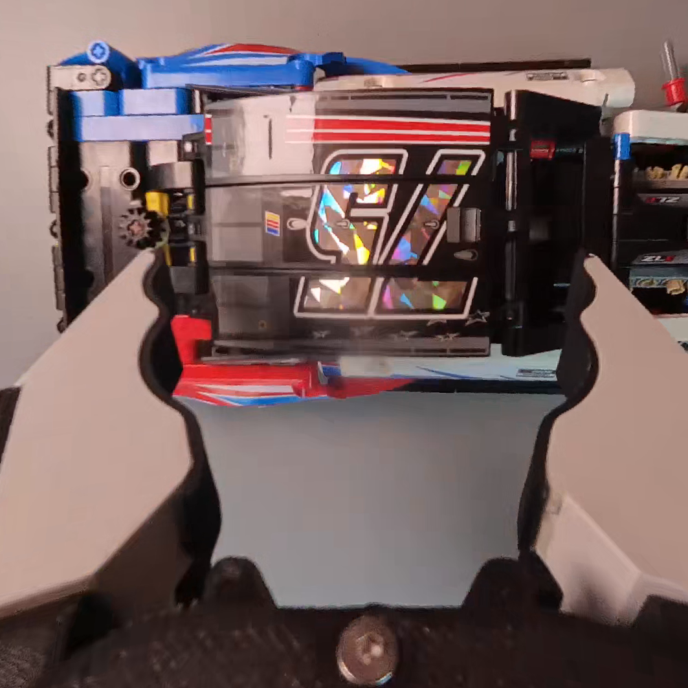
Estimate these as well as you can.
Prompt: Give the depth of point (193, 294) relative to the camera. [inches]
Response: 6.5 in

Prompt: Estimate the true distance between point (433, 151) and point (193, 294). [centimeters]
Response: 8.5 cm

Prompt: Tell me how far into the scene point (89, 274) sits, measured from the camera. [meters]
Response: 0.177 m

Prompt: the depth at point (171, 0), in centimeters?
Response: 20.1 cm

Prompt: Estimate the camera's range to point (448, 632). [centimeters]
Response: 5.4 cm

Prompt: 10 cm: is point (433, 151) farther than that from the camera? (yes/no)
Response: Yes

